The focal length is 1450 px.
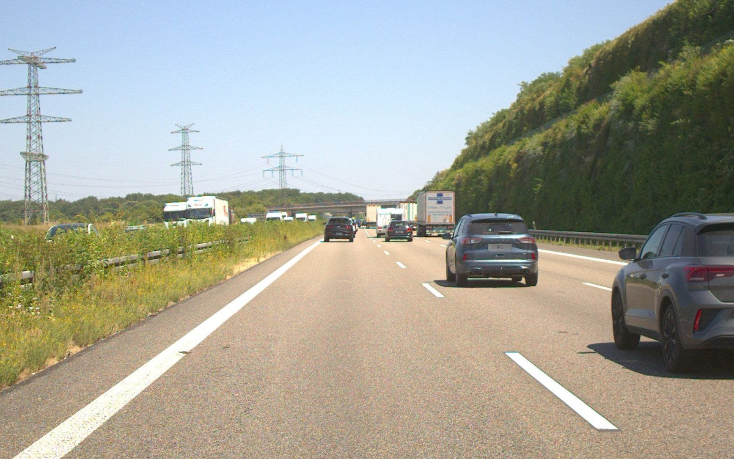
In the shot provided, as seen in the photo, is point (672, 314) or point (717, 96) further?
point (717, 96)

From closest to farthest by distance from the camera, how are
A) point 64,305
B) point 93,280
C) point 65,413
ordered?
point 65,413, point 64,305, point 93,280

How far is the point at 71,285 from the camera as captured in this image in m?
22.2

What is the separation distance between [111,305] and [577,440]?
41.2ft

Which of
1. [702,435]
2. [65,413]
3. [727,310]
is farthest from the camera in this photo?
[727,310]

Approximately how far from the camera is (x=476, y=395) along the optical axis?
1253 centimetres

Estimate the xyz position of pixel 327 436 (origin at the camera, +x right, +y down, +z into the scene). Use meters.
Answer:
(-0.28, 1.44, 10.17)

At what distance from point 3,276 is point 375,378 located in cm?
719

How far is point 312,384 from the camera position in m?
13.4

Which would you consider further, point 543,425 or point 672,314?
point 672,314

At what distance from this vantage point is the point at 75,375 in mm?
14044

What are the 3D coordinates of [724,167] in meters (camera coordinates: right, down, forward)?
(15.86, -2.73, 64.54)

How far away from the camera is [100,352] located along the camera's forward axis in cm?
1648

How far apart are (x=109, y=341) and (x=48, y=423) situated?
7.20 meters

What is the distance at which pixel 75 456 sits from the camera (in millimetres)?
9289

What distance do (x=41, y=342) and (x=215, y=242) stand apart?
102 ft

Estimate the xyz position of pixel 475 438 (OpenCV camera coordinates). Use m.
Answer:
(0.75, 1.45, 10.09)

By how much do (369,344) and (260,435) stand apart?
7246mm

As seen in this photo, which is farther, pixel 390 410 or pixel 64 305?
pixel 64 305

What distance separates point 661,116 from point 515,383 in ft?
222

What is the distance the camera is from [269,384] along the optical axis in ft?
43.8

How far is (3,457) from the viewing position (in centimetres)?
922

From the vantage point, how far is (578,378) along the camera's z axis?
13844 millimetres
